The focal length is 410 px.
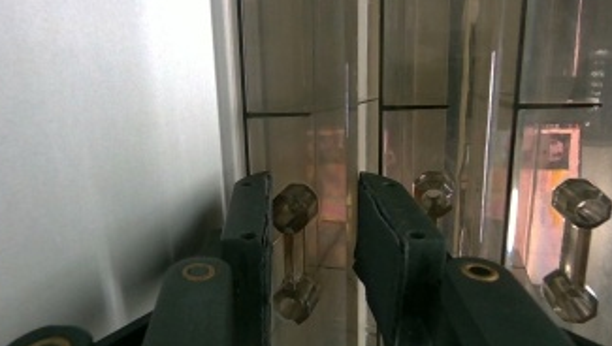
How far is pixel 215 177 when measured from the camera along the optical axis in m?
0.089

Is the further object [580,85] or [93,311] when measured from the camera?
[580,85]

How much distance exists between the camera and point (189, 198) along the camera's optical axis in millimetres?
94

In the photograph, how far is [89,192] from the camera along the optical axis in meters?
0.066

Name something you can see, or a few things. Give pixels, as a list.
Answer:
- clear drawer handle (292, 252)

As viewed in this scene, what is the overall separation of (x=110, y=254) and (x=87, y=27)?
39 millimetres

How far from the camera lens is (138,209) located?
78 mm

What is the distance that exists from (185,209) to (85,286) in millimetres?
31

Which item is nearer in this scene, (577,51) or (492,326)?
(492,326)

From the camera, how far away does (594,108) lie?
0.340 feet

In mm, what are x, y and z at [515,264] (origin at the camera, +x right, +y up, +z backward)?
(52, -23, -105)

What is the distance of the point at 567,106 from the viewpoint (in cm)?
10.5

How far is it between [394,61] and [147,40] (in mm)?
62

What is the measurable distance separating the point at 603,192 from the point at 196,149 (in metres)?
0.097

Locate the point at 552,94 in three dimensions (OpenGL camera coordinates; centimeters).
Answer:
(6.1, 1.9, -10.6)

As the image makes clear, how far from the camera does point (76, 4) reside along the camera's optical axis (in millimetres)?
63

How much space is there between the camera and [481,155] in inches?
4.45

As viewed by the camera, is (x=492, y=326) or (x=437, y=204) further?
(x=437, y=204)
